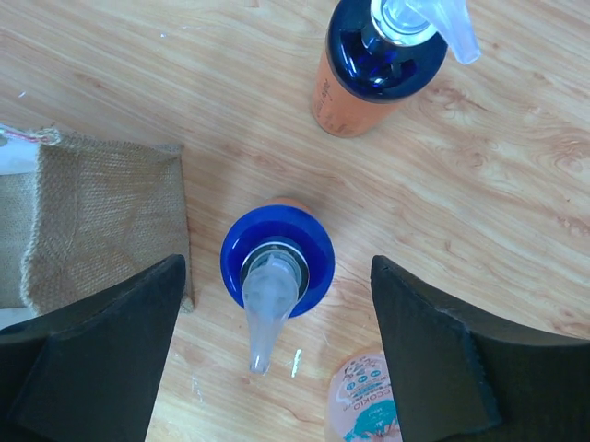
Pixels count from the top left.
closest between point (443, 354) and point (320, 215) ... point (443, 354)
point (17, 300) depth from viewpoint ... 30.3 cm
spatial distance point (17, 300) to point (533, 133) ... 46.0 cm
